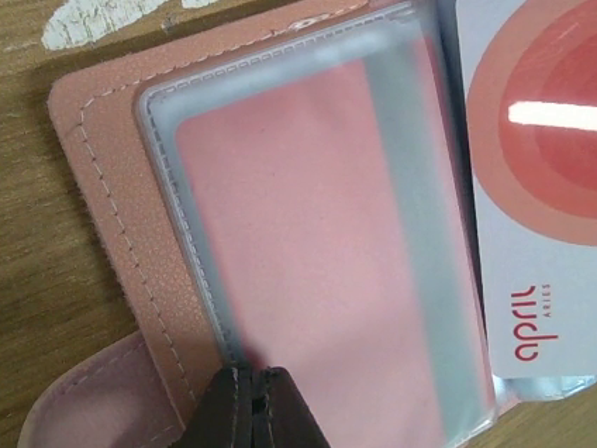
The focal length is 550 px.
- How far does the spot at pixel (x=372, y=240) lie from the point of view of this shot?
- Estimated at 104 mm.
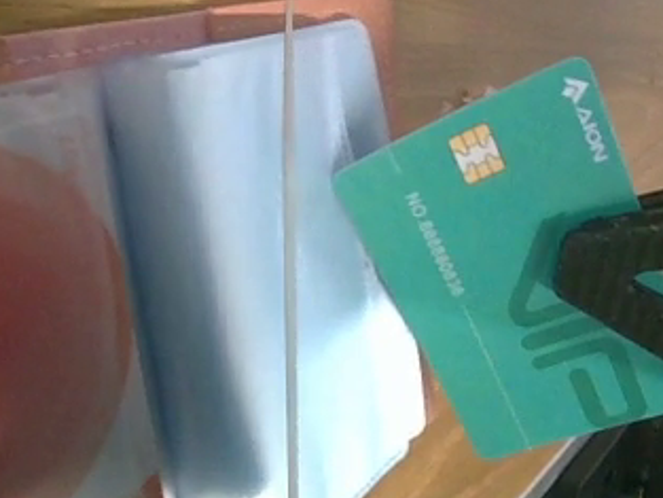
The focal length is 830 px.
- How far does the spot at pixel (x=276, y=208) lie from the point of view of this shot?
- Estimated at 148 mm.
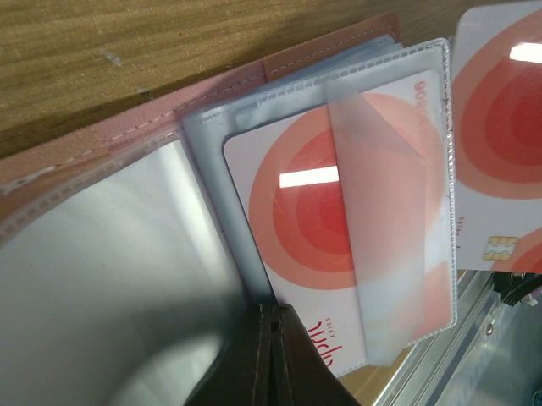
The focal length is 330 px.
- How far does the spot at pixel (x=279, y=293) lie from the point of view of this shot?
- Estimated at 91 mm.
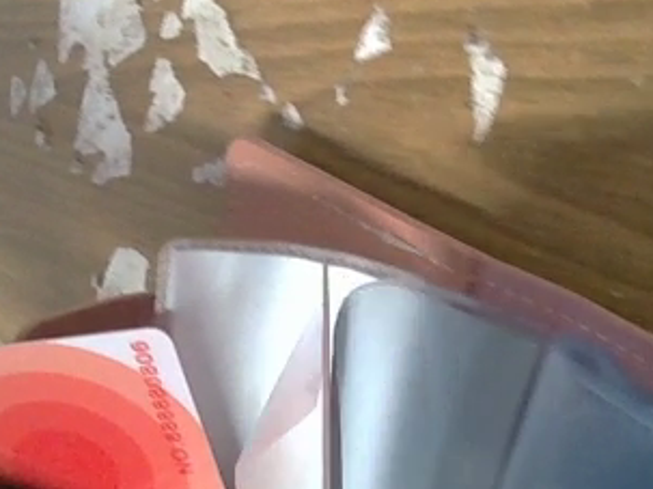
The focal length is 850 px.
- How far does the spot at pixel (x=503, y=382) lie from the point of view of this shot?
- Estimated at 127 mm.
